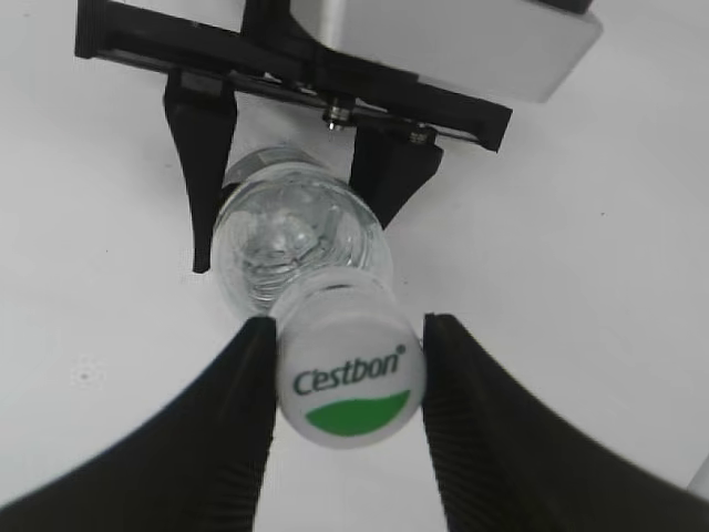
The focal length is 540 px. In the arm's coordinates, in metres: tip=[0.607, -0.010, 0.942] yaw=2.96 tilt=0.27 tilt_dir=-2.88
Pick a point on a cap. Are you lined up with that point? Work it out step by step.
Cap: at (349, 384)
Going straight down, the gripper lands at: (352, 360)
Offset right in the picture ≈ -0.004 m
Offset up in the picture ≈ 0.003 m
Picture right, in the arm's axes = (cos(yaw), sin(yaw)) = (cos(2.96), sin(2.96)) = (-0.984, 0.181)
Picture up, in the arm's axes = (-sin(yaw), cos(yaw)) = (-0.181, -0.984)
Move = offset right · picture right + offset up · picture up = -0.004 · (-0.984, 0.181) + 0.003 · (-0.181, -0.984) = (0.003, -0.004) m
Goal = tip + move = (0.607, -0.010) + (0.003, -0.004) = (0.610, -0.014) m
Length of the move = √(0.003² + (-0.004)²) = 0.005 m
Lined up (within 0.02 m)? 0.005 < 0.02, so yes
